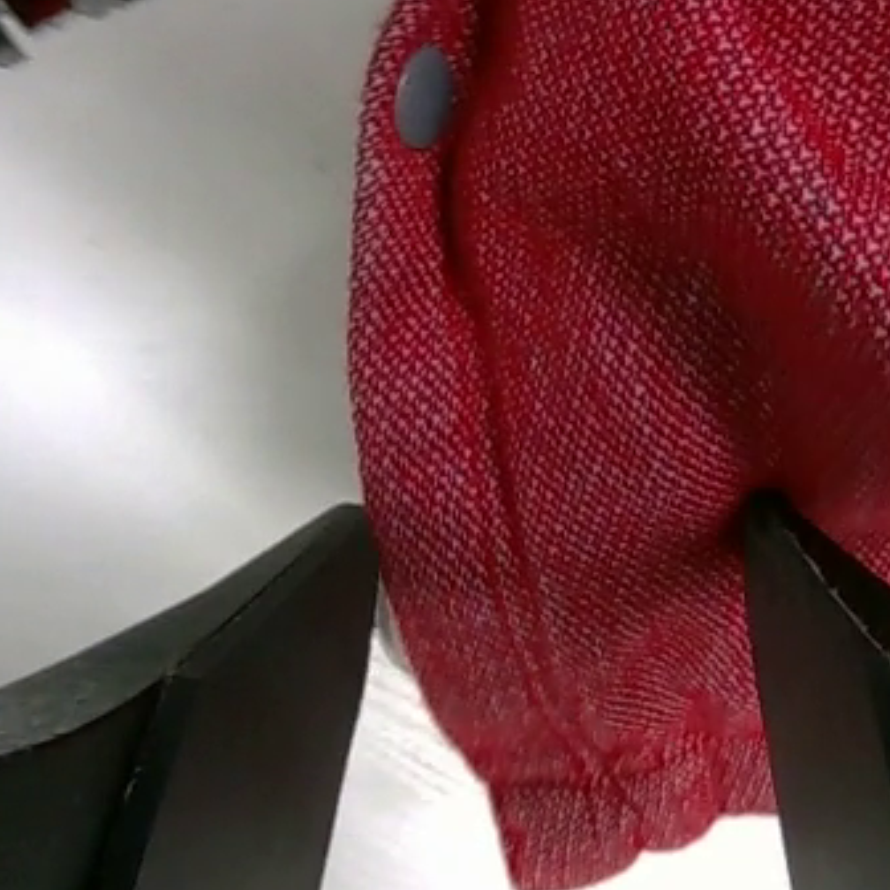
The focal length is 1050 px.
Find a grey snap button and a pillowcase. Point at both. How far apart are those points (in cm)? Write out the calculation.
Grey snap button: pixel (427, 94), depth ≈ 12.4 cm
Pillowcase: pixel (883, 144), depth ≈ 11.3 cm
Offset in the image plane ≈ 5.2 cm
Depth offset = 12.4 - 11.3 = 1.1 cm
Total distance = √(offset in the image plane² + depth offset²) = √(5.2² + 1.1²) = 5.3 cm
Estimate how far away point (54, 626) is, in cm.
22.0
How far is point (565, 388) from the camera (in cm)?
12.9
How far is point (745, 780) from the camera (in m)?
0.171
